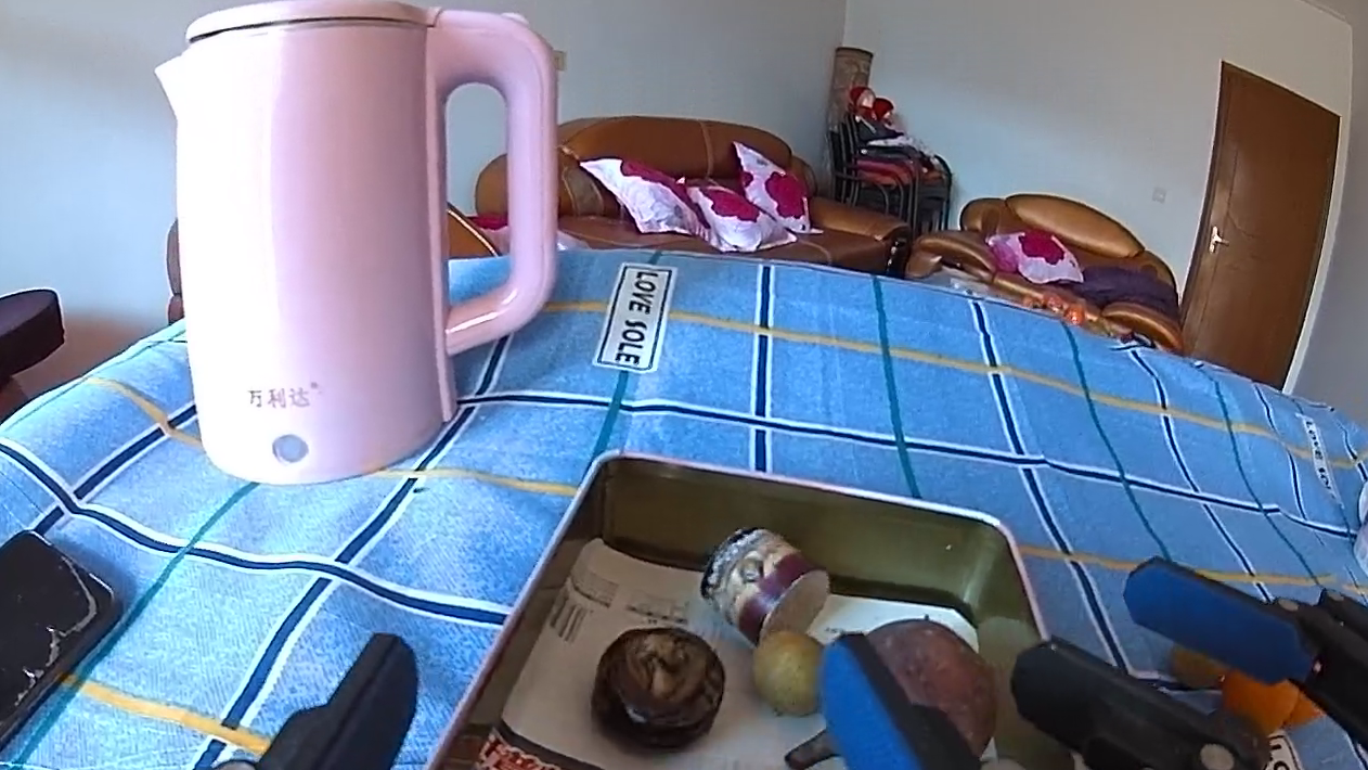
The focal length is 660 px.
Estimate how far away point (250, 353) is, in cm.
25.7
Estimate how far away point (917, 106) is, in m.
3.563
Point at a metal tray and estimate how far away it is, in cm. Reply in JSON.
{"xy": [809, 489], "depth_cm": 22.3}
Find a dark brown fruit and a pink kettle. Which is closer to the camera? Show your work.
Dark brown fruit: at (658, 684), depth ≈ 17.4 cm
Pink kettle: at (355, 238), depth ≈ 25.4 cm
Comparison: 17.4 < 25.4
Closer to the camera: dark brown fruit
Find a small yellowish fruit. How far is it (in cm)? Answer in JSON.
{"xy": [788, 669], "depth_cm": 18.3}
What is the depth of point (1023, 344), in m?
0.390
